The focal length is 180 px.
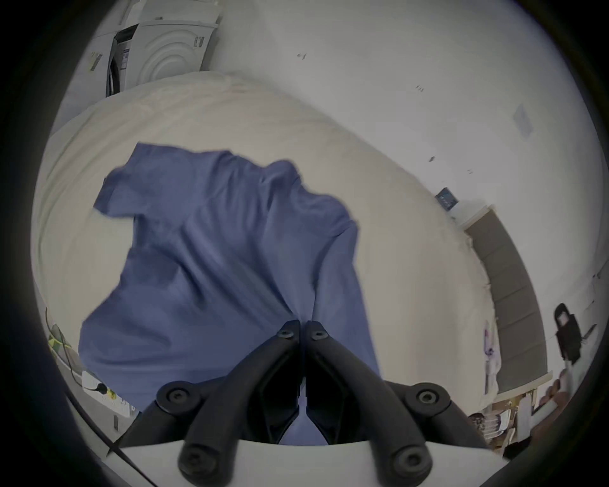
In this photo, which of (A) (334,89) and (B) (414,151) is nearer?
(A) (334,89)

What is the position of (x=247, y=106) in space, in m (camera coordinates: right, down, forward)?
(-0.180, -0.431, 0.438)

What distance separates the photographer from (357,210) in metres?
0.36

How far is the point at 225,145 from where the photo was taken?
0.29 meters

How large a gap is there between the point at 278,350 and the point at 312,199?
243 mm

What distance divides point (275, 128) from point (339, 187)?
242 millimetres

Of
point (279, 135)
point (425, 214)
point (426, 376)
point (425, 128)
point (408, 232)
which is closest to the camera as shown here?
point (426, 376)

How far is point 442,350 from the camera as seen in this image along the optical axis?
0.28 meters

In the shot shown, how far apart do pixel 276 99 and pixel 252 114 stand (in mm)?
315

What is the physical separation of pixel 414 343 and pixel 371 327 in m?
0.12

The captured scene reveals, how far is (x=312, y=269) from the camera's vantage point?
0.733 feet

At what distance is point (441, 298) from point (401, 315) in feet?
0.70

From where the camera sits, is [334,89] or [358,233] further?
[334,89]

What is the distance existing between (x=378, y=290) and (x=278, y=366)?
25.4cm

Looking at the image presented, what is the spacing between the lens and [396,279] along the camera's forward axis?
0.32m

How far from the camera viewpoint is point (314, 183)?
34.5cm

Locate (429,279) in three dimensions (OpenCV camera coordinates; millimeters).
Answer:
(319, 90, 383)

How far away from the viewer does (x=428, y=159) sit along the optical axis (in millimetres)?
859

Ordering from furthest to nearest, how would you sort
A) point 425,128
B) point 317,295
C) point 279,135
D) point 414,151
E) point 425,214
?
point 414,151, point 425,128, point 425,214, point 279,135, point 317,295

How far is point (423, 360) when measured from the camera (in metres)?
0.25

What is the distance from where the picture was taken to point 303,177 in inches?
13.31

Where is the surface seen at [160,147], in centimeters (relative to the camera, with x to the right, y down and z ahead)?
(-25.1, -16.8, 21.5)

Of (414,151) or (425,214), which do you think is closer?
(425,214)
